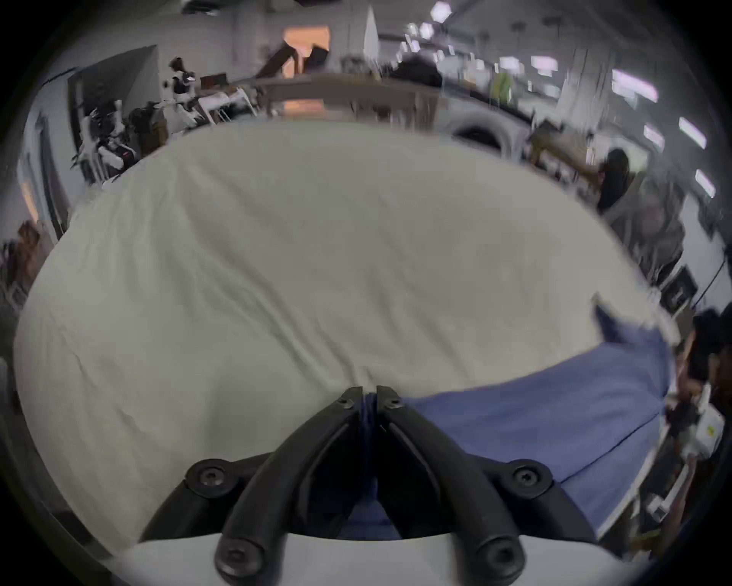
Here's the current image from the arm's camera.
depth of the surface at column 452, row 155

Close to 19.0 in.

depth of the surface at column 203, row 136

Close to 18.3 in.

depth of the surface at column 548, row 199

Close to 18.3 in.

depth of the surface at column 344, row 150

Close to 14.5 in.

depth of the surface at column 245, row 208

Close to 8.3 in.

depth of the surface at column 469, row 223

Close to 10.2 in.

